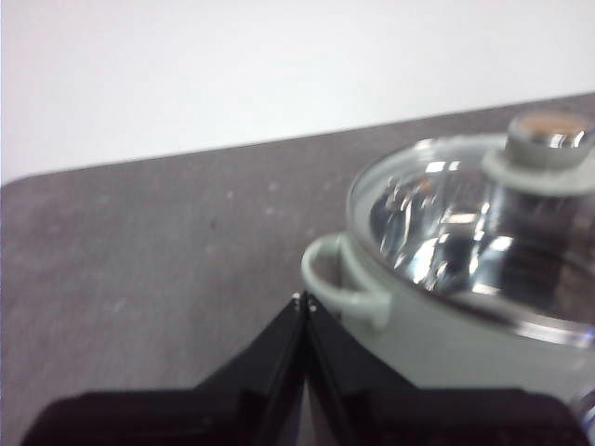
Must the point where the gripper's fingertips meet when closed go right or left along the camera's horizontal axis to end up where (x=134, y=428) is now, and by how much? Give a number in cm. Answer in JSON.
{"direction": "left", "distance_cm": 2.2}

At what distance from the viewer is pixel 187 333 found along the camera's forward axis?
0.396 meters

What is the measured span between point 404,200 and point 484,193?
0.072 metres

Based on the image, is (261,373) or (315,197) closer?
(261,373)

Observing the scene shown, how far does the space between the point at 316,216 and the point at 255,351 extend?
462 mm

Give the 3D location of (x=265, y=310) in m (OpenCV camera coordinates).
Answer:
(-0.039, 0.086, 0.415)

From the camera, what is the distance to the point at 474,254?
37.5 cm

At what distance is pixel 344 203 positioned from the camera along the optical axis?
578 mm

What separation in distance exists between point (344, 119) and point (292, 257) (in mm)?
427

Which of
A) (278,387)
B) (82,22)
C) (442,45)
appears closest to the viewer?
(278,387)

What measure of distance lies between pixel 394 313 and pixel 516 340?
0.207ft

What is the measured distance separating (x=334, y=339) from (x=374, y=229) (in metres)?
0.220

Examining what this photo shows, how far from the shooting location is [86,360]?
377mm

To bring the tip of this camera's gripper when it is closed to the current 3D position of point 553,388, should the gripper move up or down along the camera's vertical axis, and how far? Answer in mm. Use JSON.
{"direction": "down", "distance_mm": 50}

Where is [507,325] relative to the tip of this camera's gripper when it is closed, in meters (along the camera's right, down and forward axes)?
(0.094, 0.018, 0.076)

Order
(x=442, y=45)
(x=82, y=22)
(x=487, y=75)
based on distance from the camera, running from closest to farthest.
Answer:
1. (x=82, y=22)
2. (x=442, y=45)
3. (x=487, y=75)

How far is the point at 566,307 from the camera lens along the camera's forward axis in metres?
0.351

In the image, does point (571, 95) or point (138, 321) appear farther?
point (571, 95)

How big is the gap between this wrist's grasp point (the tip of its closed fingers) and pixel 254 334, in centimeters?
28.0

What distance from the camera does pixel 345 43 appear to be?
0.749m

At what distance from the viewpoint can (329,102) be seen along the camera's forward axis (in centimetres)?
79.9

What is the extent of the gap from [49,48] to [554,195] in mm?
717

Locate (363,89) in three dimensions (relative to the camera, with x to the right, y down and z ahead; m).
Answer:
(0.112, -0.254, 0.801)

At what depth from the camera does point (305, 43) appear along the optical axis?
0.733 meters

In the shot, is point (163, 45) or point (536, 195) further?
point (163, 45)

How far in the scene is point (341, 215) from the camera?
55.0cm

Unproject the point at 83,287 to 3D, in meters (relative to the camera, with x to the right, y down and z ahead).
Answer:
(-0.242, 0.070, 0.464)
